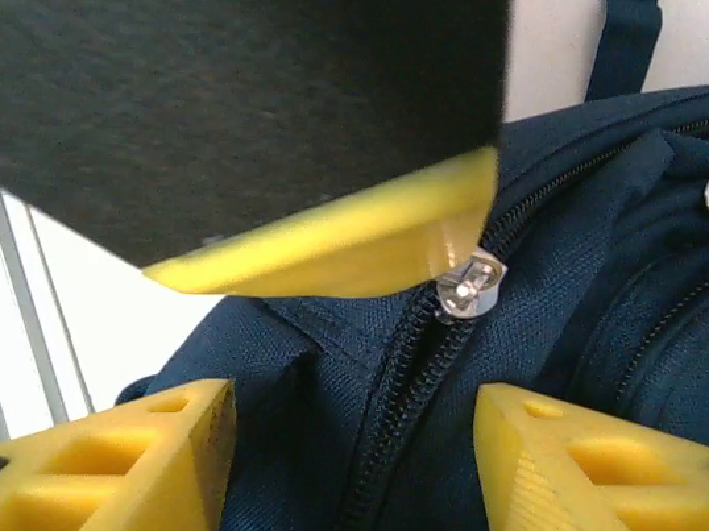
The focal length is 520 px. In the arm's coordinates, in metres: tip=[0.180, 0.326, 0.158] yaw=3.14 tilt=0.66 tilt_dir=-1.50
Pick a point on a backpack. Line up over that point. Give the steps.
Backpack: pixel (631, 314)
Going straight down, the gripper lands at: (356, 407)
Error right in the picture ≈ 0.057 m
Error up in the picture ≈ 0.017 m
Picture right, in the arm's axes = (cos(yaw), sin(yaw)) = (cos(3.14), sin(3.14)) = (-1.000, 0.002)
Picture up, in the arm's axes = (-sin(yaw), cos(yaw)) = (-0.002, -1.000)
Move = error right × picture right + error up × picture up = 0.057 × (-1.000, 0.002) + 0.017 × (-0.002, -1.000) = (-0.057, -0.017) m
Goal = tip + move = (0.180, 0.326) + (-0.057, -0.017) = (0.123, 0.309) m
Distance to move = √((-0.057)² + (-0.017)²) = 0.059 m
Lined up before moving (within 0.02 m)? 0.059 ≥ 0.02, so no
